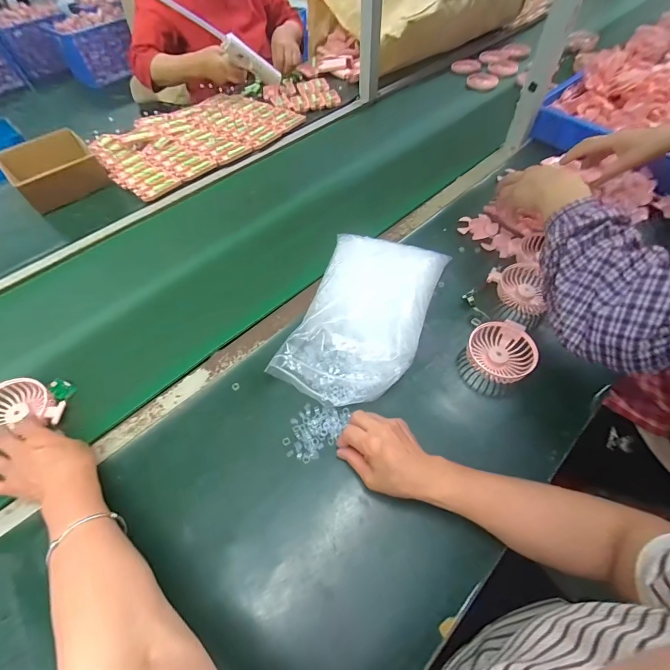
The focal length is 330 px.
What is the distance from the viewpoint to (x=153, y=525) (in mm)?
383

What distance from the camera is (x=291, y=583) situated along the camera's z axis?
350 mm

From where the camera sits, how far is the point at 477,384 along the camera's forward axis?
479 millimetres

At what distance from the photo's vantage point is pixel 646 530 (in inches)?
11.99

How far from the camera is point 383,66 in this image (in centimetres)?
102.3

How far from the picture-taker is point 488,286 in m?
0.56

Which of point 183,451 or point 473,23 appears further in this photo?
point 473,23

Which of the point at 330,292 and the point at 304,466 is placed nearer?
the point at 304,466

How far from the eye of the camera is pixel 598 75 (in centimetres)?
81.8

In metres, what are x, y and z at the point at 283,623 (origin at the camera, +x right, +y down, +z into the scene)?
(-0.051, 0.290, 0.333)

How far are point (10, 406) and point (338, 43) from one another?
147.0 centimetres

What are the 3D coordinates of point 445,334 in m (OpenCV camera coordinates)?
(0.172, 0.000, 0.518)

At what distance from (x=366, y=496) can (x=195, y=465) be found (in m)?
0.22

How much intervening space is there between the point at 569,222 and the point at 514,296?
0.15 m

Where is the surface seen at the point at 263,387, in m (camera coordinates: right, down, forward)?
(-0.101, 0.073, 0.468)

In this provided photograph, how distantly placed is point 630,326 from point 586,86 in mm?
827

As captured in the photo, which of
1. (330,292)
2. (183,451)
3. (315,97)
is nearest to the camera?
(183,451)

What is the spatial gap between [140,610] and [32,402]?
0.37m

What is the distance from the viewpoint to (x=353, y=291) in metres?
0.51

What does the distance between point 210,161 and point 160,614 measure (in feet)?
2.87

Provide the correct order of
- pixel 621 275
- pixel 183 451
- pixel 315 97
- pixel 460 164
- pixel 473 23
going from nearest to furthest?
pixel 621 275 < pixel 183 451 < pixel 460 164 < pixel 315 97 < pixel 473 23

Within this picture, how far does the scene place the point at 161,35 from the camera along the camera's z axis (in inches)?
41.73

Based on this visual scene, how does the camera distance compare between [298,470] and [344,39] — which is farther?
[344,39]
